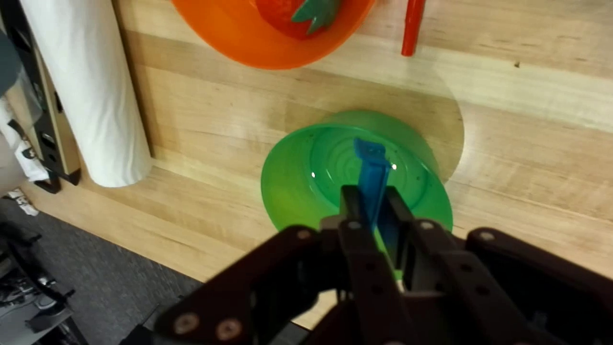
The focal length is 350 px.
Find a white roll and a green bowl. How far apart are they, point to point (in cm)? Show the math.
White roll: pixel (91, 96), depth ≈ 28.2 cm
Green bowl: pixel (294, 177), depth ≈ 26.7 cm
Offset in the image plane ≈ 17.6 cm
Depth offset = 28.2 - 26.7 = 1.5 cm
Total distance = √(offset in the image plane² + depth offset²) = √(17.6² + 1.5²) = 17.7 cm
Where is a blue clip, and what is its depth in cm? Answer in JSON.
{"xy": [372, 167], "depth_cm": 14.9}
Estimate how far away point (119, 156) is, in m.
0.318
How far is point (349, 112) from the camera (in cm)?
22.3
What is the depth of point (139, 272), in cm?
198.2
